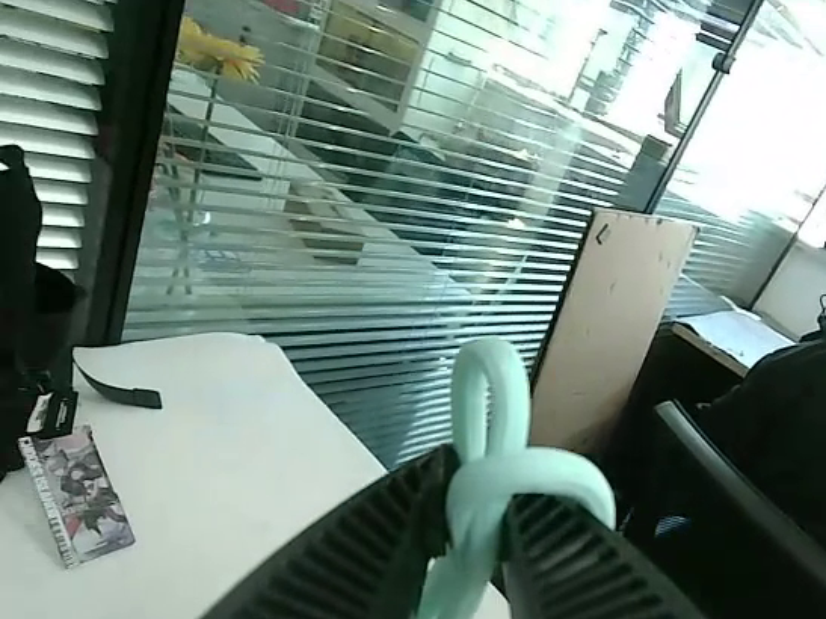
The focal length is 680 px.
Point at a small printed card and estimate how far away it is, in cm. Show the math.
Pixel: (73, 494)
Opposite edges: (56, 439), (100, 554)
Size in pixels = √((100 − 56)² + (554 − 439)²) = 123 px
Real size ≈ 9.5 cm
Distance from the camera = focal length × real size ÷ size in pixels = 680 × 9.5 ÷ 123 = 52.5 cm
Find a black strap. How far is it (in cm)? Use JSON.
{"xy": [142, 397], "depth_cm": 66.7}
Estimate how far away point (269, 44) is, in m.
0.736
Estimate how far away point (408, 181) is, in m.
0.974
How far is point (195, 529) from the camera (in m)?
0.558
